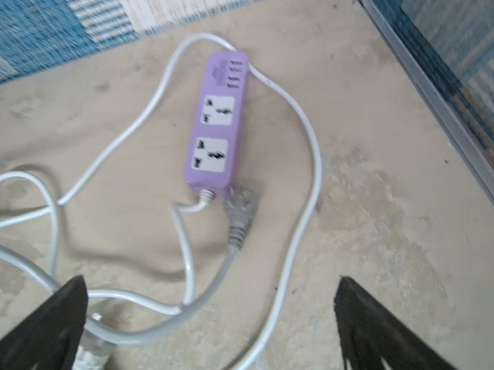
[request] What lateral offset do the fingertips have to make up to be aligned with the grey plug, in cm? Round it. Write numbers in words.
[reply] three centimetres to the right
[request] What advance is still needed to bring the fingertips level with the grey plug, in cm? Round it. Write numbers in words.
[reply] sixteen centimetres
